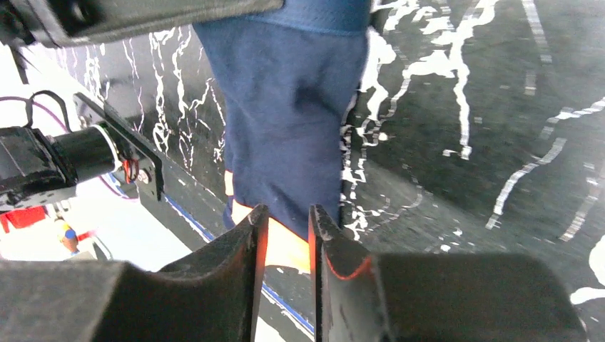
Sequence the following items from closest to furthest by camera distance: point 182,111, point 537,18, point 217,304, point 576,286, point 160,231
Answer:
point 217,304 < point 537,18 < point 576,286 < point 182,111 < point 160,231

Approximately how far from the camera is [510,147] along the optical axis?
0.137 metres

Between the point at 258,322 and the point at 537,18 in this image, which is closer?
the point at 537,18

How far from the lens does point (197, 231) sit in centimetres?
36.4

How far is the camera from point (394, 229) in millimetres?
193

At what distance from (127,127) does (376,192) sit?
1.076ft

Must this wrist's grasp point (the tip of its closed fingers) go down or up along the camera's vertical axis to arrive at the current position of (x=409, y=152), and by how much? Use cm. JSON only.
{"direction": "up", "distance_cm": 2.9}

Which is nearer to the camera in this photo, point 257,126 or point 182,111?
point 257,126

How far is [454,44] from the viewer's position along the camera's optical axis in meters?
0.135

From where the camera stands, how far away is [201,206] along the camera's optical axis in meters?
0.342

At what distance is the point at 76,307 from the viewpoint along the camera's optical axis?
30 mm

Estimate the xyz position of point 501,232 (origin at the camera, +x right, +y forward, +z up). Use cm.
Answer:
(10.0, 15.4, -2.9)

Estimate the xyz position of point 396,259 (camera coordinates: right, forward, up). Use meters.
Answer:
(0.010, 0.033, -0.009)

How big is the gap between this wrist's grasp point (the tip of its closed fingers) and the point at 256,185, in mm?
96

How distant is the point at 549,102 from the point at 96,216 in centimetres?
74.5

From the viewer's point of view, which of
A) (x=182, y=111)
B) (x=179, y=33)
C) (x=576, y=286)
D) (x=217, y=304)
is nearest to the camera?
(x=217, y=304)

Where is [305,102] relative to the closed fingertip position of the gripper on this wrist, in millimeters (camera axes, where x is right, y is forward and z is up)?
(9, 26, 58)

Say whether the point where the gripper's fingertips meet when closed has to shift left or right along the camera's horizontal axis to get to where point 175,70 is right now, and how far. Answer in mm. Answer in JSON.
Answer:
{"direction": "left", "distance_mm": 104}

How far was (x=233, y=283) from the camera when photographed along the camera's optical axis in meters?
0.075

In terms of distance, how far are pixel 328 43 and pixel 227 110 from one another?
0.103 metres

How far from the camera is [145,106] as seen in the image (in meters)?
0.326

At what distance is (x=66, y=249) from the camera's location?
78.2 cm

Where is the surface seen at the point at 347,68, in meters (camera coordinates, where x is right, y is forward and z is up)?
(0.023, 0.160, 0.055)

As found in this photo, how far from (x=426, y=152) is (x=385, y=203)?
0.043 metres

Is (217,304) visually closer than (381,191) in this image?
Yes

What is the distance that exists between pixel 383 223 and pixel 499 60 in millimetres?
109

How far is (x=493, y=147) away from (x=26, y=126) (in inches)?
17.69
